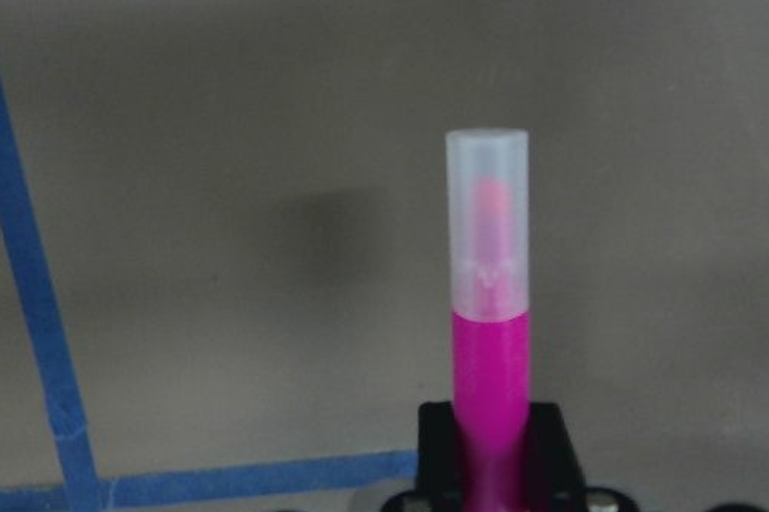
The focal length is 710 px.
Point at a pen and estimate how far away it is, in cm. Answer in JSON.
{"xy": [485, 158], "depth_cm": 13.6}
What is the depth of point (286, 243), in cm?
18.6
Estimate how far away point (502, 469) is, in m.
0.133
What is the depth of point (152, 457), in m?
0.199
